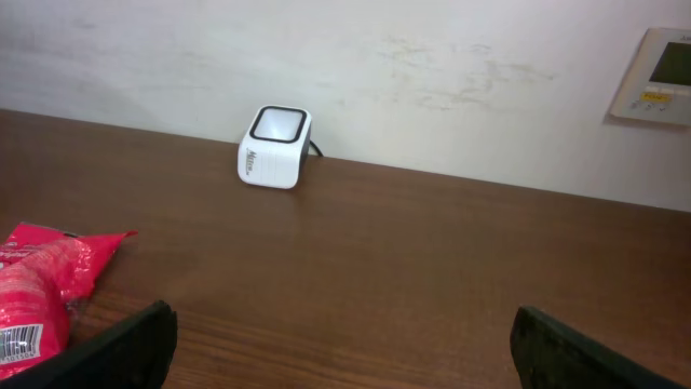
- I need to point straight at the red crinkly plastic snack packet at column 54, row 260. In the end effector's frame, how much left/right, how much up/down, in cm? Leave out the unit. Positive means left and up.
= [23.5, -9.6]
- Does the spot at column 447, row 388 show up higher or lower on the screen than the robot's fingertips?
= lower
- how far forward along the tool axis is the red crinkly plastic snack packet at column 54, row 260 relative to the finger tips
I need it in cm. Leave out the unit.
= 16.0
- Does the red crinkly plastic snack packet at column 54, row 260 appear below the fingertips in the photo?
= no
